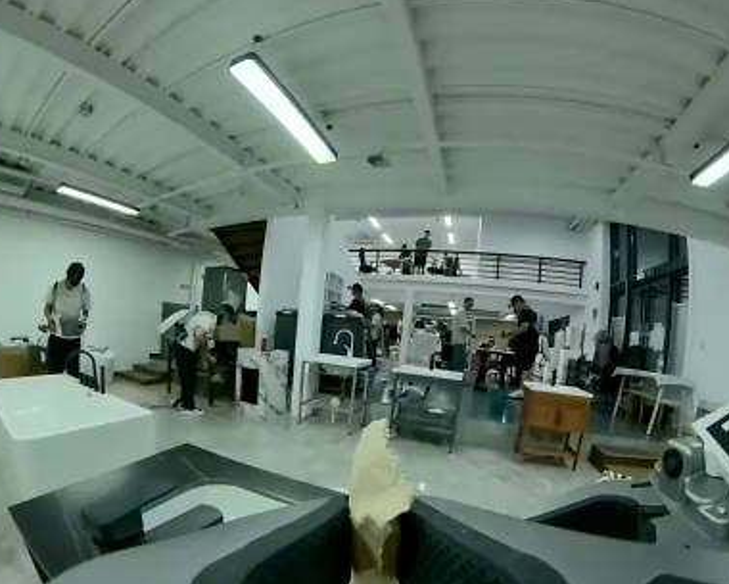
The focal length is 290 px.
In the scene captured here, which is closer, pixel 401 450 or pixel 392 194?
pixel 401 450

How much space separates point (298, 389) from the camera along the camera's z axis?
10.992 feet

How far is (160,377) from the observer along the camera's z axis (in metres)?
4.344

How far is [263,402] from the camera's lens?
3.204 meters

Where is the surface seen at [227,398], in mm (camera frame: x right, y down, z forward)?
(-2044, 1498, 3841)

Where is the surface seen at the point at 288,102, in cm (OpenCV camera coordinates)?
(-53.8, -138.7, 199.1)

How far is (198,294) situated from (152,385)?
208.9cm

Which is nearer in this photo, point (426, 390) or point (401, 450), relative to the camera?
point (401, 450)

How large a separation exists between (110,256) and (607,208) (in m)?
7.430

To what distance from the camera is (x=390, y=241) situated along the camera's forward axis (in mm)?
5774

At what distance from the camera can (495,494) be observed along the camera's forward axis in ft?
6.085

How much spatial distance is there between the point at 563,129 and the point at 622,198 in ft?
4.495

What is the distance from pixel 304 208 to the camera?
4.260m

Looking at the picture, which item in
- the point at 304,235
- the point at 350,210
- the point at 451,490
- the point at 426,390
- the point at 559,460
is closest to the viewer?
the point at 451,490

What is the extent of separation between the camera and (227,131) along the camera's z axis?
9.386 feet

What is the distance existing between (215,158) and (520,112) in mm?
3291

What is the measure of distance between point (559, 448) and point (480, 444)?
35.91 inches

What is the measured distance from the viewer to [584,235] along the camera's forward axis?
5.837m

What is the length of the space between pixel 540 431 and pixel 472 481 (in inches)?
44.09

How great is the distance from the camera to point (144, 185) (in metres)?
3.667

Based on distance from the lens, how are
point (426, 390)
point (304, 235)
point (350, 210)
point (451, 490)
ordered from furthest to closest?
point (304, 235), point (350, 210), point (426, 390), point (451, 490)

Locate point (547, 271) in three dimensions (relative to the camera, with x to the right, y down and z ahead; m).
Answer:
(4.027, -0.587, 5.902)
